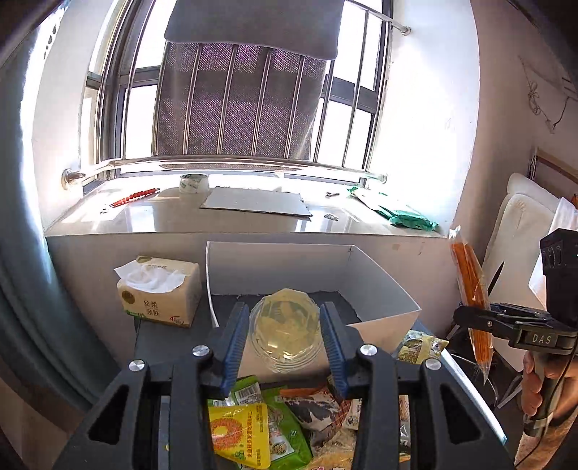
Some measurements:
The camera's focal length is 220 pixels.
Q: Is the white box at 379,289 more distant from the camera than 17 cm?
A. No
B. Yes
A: B
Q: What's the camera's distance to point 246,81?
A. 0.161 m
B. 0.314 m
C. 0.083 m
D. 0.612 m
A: D
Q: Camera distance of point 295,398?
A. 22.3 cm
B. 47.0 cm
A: A
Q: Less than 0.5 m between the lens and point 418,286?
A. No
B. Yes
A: A
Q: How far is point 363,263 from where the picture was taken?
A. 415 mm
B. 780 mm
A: A
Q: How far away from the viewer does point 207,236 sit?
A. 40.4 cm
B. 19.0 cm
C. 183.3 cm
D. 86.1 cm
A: A
